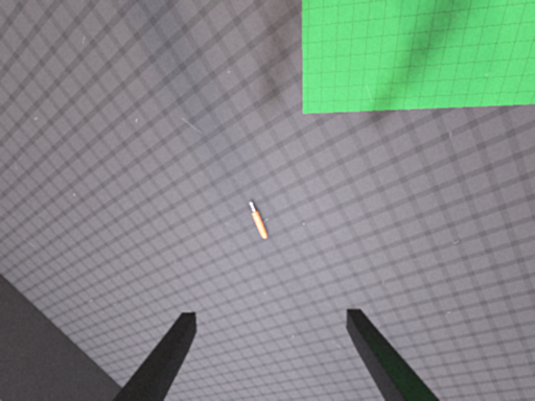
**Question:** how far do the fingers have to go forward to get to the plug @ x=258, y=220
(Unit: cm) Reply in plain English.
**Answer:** It's 17 cm.

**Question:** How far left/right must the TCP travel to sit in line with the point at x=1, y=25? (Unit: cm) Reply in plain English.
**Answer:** Just about 30 cm to the left.

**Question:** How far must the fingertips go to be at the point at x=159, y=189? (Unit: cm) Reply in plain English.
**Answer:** I estimate 25 cm.

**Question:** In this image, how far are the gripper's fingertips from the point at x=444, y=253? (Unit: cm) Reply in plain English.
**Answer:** Around 25 cm, I'd say.

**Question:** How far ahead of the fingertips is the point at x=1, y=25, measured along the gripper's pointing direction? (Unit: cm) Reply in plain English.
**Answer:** 17 cm more.

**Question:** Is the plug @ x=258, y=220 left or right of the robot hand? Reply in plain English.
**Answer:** Left, I think.

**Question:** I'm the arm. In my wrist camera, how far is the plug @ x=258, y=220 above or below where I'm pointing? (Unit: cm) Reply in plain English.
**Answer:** Looks like 2 cm up.

